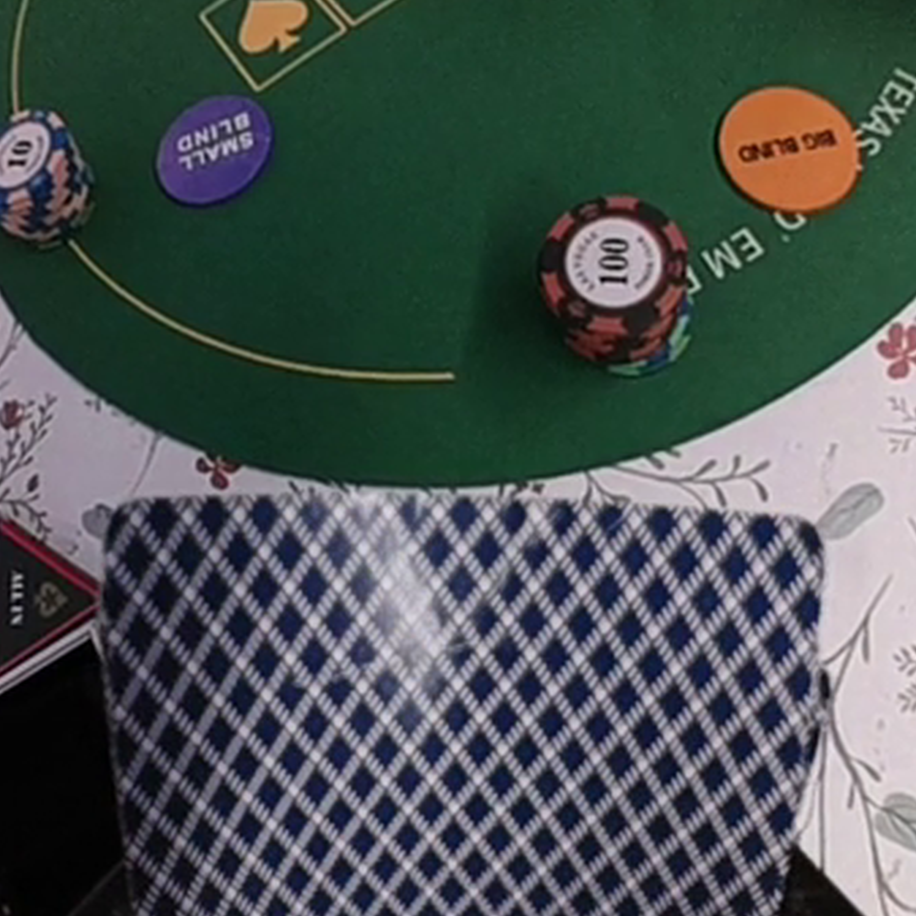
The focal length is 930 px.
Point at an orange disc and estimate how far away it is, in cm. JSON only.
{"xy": [786, 145], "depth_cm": 29.2}
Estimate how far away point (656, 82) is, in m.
0.310
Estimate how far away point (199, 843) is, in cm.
6.9
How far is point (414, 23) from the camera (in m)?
0.334
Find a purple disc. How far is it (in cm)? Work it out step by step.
Location: (213, 156)
Edges: (171, 195), (259, 107)
Span in the image = √((259 − 171)² + (195 − 107)²) = 124 px
Physical span ≈ 4.7 cm
Depth = focal length × physical span ÷ span in the image = 930 × 4.7 ÷ 124 = 35.2 cm
